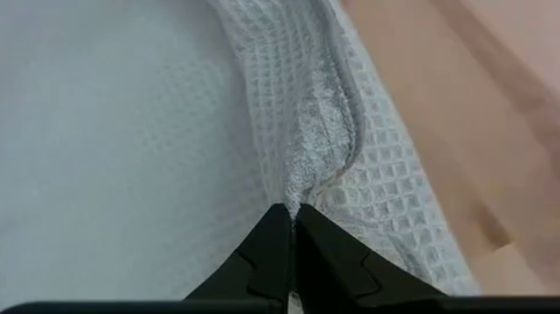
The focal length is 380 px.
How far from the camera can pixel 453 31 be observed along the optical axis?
0.623ft

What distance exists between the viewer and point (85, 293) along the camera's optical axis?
205mm

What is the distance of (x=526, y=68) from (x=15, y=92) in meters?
0.296

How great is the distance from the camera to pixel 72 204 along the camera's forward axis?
21.7 cm

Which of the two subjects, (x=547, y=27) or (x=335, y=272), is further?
(x=547, y=27)

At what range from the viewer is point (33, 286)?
0.696 ft

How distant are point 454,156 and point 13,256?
253 mm

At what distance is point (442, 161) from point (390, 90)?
0.042m

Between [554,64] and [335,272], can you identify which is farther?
[554,64]

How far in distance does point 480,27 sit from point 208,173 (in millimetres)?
154

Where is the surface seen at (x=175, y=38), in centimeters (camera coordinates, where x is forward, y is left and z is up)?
(22.3, 6.2, 7.0)

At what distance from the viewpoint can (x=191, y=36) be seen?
0.220 meters

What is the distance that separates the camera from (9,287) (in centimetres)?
21.5

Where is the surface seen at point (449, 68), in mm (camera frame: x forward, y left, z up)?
(187, -82, 43)

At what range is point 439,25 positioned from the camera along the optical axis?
7.55 inches

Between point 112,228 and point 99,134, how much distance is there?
5.7cm

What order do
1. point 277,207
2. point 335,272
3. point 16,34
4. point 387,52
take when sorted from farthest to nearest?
point 16,34 > point 387,52 > point 277,207 > point 335,272

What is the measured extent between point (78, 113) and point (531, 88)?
244mm

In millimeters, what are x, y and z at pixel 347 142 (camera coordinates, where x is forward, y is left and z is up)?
(130, -23, 5)

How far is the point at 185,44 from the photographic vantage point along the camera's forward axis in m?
0.220

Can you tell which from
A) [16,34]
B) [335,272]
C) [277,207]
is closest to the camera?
[335,272]

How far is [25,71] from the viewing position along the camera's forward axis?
243 mm

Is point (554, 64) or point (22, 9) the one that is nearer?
point (554, 64)
